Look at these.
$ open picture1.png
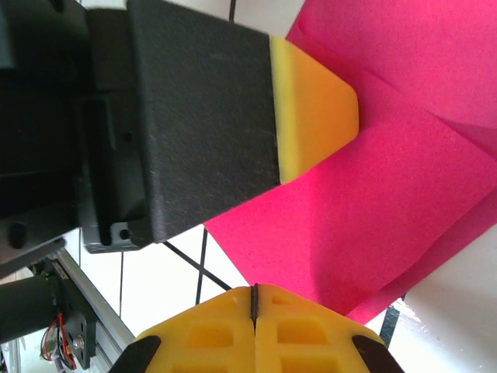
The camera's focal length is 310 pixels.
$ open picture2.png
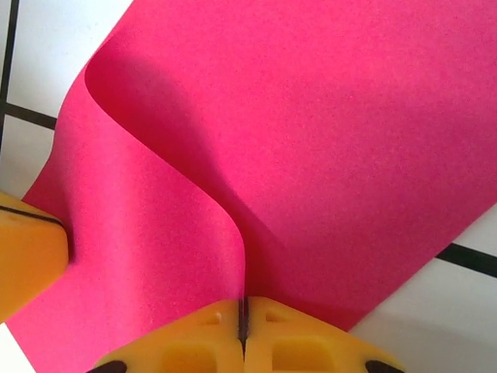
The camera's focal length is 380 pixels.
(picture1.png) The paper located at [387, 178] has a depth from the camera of 10.0 centimeters.
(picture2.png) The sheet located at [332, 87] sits 8.3 centimeters from the camera.
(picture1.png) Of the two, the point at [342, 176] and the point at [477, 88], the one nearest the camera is the point at [477, 88].
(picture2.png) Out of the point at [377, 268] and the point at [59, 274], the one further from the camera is the point at [59, 274].
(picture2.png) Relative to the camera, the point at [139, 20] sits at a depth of 10.1 centimeters.
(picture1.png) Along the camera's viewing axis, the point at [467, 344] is 8.9 centimeters out.
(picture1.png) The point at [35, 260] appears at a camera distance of 7.5 centimeters.
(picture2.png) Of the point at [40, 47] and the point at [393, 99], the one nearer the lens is the point at [393, 99].
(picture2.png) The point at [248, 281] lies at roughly 9.3 centimeters from the camera.
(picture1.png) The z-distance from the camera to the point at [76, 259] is 33.8 centimeters.
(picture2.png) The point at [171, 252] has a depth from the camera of 10.0 centimeters.
